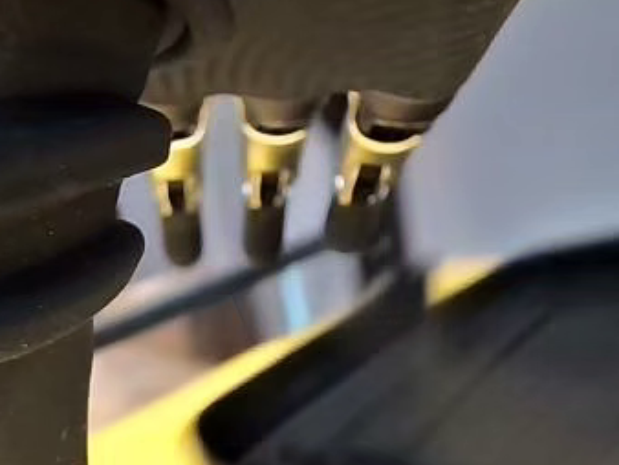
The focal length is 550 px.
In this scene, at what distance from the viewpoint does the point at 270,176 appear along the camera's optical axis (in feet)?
0.584

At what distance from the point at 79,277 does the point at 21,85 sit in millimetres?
18

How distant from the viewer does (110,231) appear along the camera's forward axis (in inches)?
2.36

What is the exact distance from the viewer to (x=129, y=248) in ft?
0.201

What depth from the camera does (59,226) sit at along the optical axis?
0.169 ft

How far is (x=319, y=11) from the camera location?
8.5cm

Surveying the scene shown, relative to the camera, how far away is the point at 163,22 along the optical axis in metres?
0.064

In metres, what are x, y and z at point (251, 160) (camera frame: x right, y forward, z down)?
(-0.018, 0.174, -0.022)

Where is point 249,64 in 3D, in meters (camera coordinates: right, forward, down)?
(-0.010, 0.096, -0.027)

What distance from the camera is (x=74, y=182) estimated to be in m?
0.049

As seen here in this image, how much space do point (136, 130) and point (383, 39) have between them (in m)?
0.050

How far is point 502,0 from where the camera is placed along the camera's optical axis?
9.9 cm

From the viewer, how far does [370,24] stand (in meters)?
0.090

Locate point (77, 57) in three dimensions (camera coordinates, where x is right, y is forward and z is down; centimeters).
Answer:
(-2.2, 5.2, -1.6)
